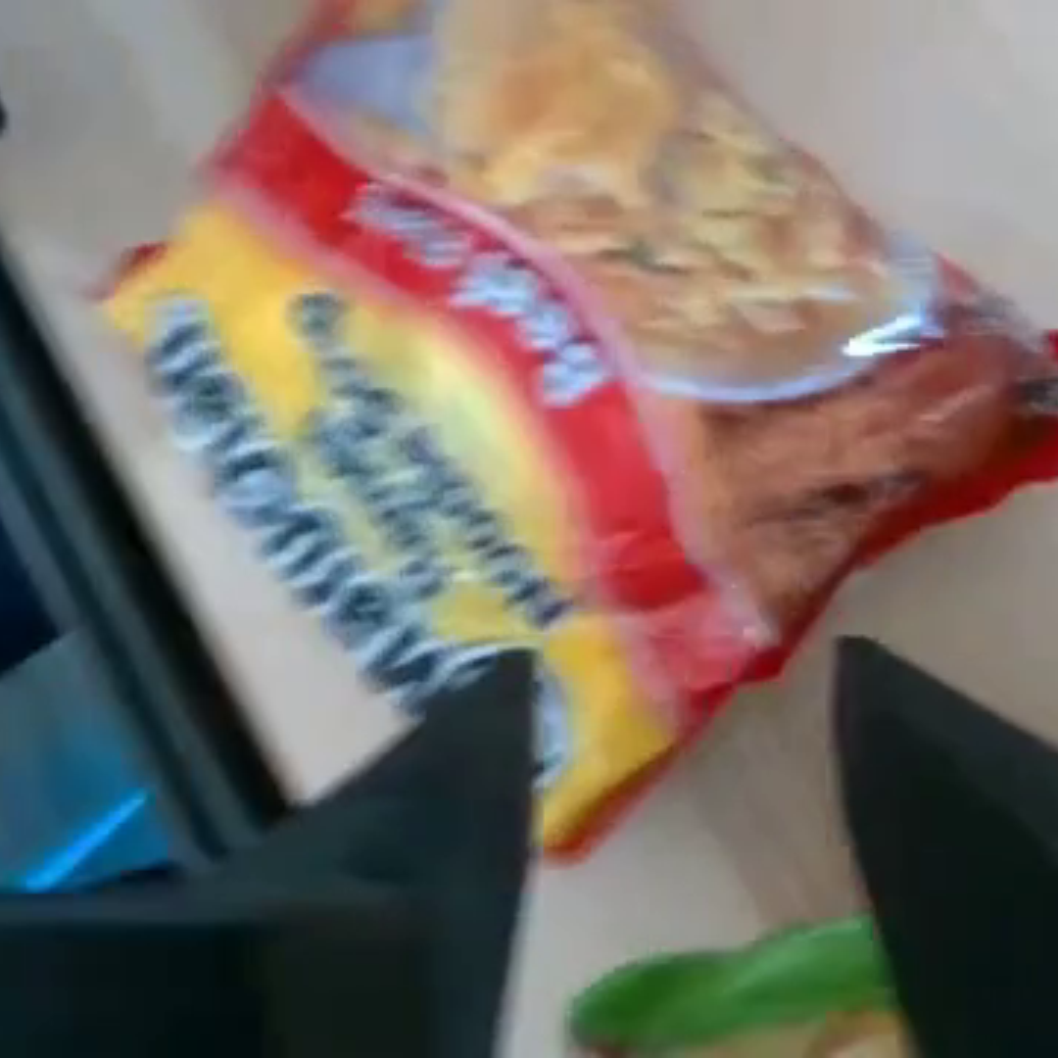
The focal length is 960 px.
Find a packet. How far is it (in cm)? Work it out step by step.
Position in the image: (580, 386)
Endpoints: (327, 620), (785, 142)
Apparent size = √((785 − 327)² + (620 − 142)²) = 662 px
Real size ≈ 9.2 cm
Depth = focal length × real size ÷ apparent size = 960 × 9.2 ÷ 662 = 13.3 cm
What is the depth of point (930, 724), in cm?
8.3
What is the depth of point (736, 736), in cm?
15.1
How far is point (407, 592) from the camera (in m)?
0.14
